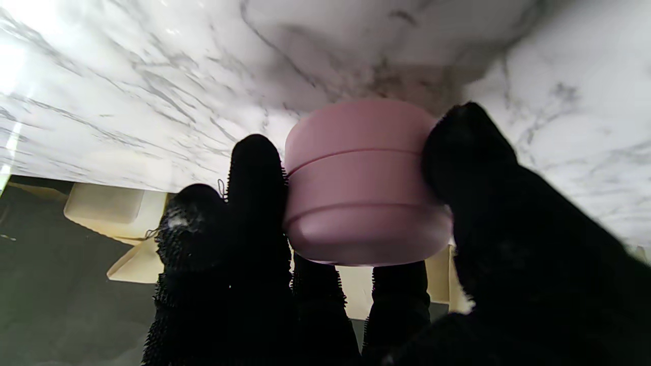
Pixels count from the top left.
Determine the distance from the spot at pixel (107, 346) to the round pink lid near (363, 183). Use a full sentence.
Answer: The spot at pixel (107, 346) and the round pink lid near (363, 183) sit about 19.7 inches from each other.
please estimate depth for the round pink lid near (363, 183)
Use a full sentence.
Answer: Looking through the camera, the round pink lid near (363, 183) is about 3.3 inches away.
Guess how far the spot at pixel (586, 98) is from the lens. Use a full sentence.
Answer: The spot at pixel (586, 98) has a depth from the camera of 3.9 inches.
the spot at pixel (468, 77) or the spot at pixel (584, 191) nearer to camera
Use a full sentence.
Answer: In this photo, of the spot at pixel (468, 77) and the spot at pixel (584, 191), the one closer to the camera is the spot at pixel (468, 77).
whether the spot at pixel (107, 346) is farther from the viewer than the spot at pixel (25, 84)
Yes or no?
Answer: yes
